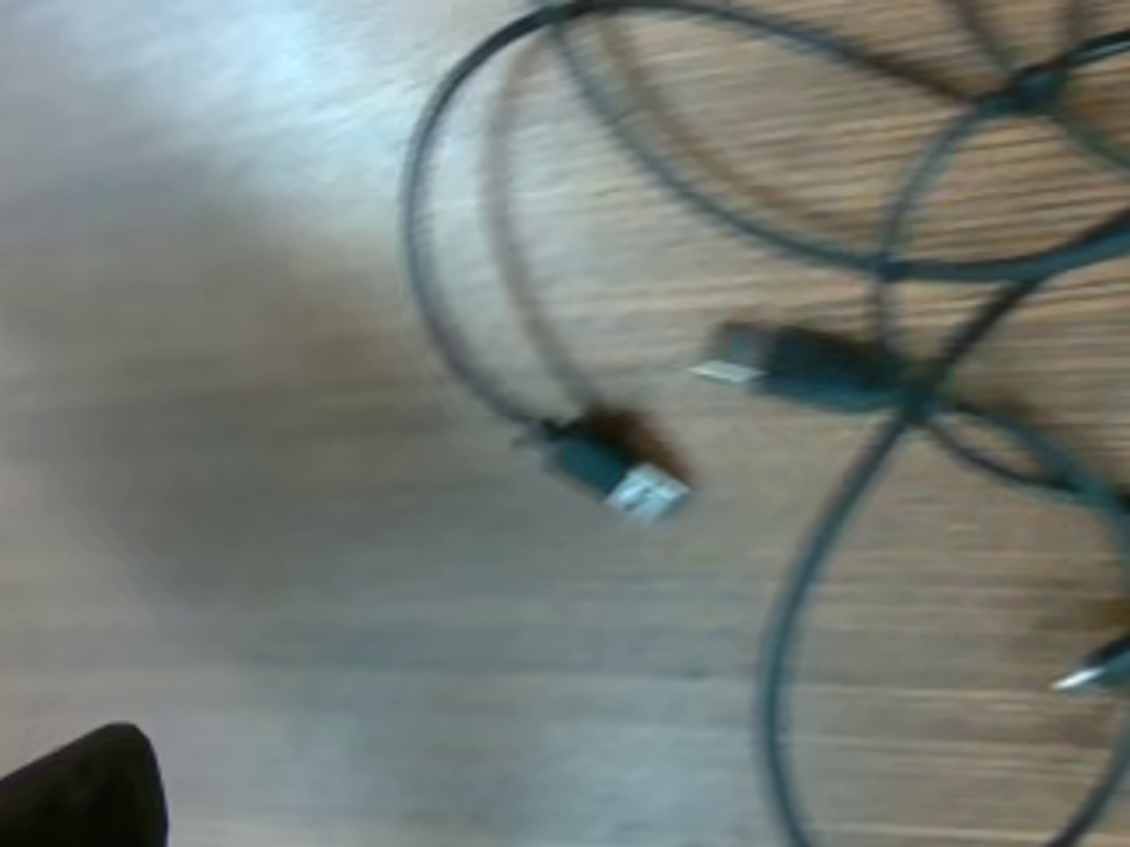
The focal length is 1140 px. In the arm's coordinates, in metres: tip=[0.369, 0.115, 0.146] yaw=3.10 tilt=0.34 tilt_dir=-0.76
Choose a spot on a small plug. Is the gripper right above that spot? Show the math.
Small plug: pixel (813, 369)
Where the gripper would land: (915, 392)
Gap right in the image ~ -0.022 m
Gap up in the image ~ 0.004 m
Image right, in the arm's axes = (cos(yaw), sin(yaw)) = (cos(3.10), sin(3.10)) = (-0.999, 0.042)
Image up, in the arm's axes = (-sin(yaw), cos(yaw)) = (-0.042, -0.999)
Move = gap right * image right + gap up * image up = -0.022 * (-0.999, 0.042) + 0.004 * (-0.042, -0.999) = (0.022, -0.005) m
Target = tip + move = (0.369, 0.115) + (0.022, -0.005) = (0.391, 0.110) m
Distance to move = sqrt(0.022**2 + (-0.005)**2) = 0.023 m
Lined up (within 0.02 m)? 0.023 >= 0.02, so no
